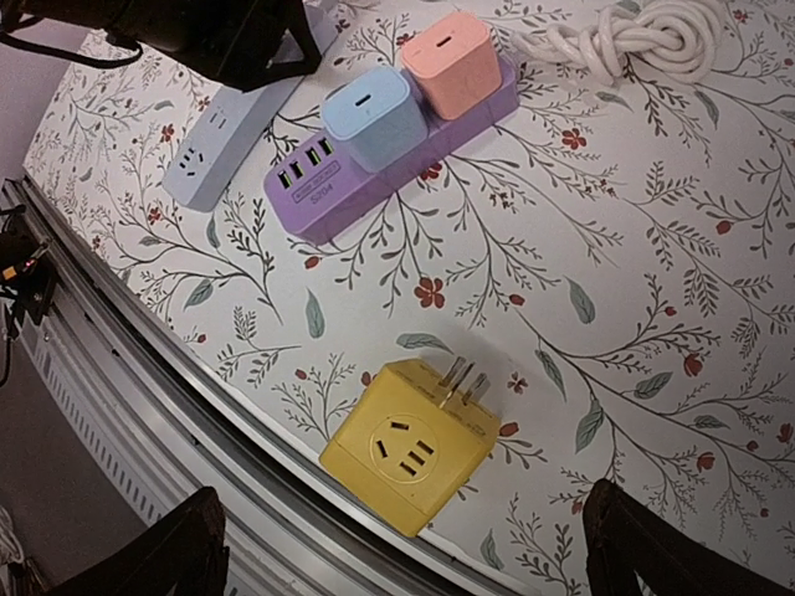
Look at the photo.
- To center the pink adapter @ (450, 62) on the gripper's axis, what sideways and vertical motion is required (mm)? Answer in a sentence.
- Centering the claw on the pink adapter @ (450, 62) means moving it 22 mm right and 111 mm up.
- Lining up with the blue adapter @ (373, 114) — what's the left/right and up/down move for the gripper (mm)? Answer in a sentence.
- Lining the jaws up with the blue adapter @ (373, 114) requires a translation of 12 mm left and 86 mm up.
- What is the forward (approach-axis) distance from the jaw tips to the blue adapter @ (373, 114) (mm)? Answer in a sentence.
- The fingertips would come level with the blue adapter @ (373, 114) after a forward move of 132 mm.
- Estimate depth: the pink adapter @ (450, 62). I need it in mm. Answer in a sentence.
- The pink adapter @ (450, 62) is at a depth of 168 mm.
